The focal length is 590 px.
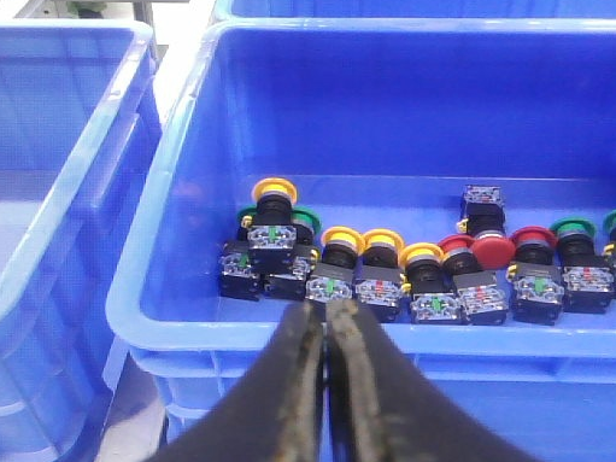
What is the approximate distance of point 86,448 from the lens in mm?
387

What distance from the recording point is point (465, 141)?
1.840 feet

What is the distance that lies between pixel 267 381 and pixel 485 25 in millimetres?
469

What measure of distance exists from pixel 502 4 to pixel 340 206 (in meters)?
0.419

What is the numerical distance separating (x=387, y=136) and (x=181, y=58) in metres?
0.333

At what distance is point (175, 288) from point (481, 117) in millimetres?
334

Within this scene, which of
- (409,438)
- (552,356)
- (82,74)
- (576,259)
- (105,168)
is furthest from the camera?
(82,74)

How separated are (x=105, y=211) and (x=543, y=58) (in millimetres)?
373

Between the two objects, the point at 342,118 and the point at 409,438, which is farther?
the point at 342,118

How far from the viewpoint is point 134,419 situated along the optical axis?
0.395 metres

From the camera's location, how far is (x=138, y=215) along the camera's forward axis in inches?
12.88

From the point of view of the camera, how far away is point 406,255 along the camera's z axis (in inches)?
19.29

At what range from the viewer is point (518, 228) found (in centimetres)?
54.1

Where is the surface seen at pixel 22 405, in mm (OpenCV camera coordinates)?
(-151, 92, 324)

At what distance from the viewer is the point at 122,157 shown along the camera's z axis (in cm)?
40.9

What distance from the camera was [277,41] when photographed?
497mm

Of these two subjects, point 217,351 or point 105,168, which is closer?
point 217,351

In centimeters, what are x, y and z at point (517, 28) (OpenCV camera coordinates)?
(17.4, -16.8, 48.2)

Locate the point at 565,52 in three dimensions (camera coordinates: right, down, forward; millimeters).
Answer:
(218, -151, 491)

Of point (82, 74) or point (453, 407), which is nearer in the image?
point (453, 407)

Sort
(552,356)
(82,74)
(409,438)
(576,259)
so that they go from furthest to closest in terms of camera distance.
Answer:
(82,74) → (576,259) → (552,356) → (409,438)

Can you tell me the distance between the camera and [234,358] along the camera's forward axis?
281 mm

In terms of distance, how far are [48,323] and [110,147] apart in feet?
0.405
